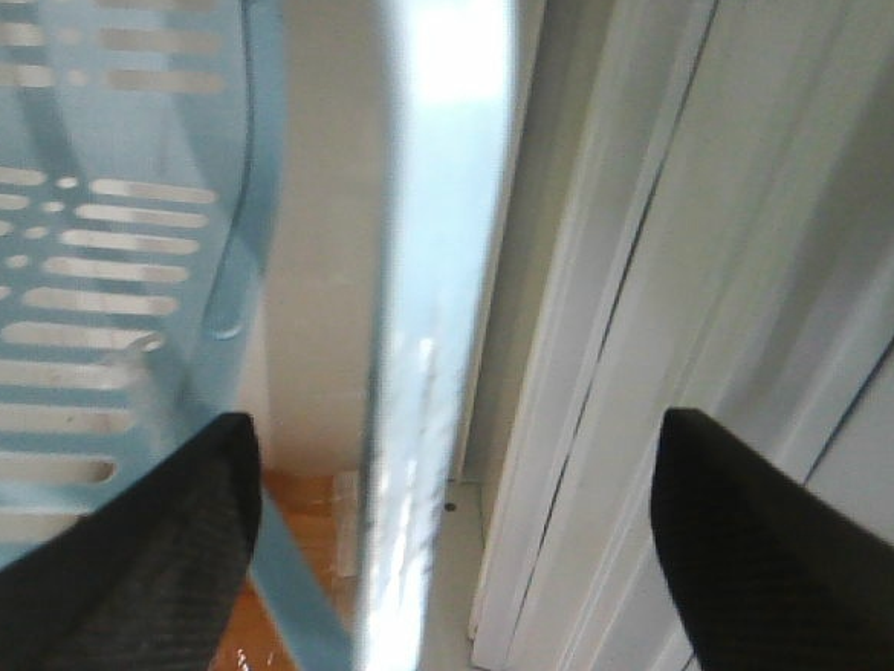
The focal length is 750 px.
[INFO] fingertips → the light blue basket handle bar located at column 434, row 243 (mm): 50
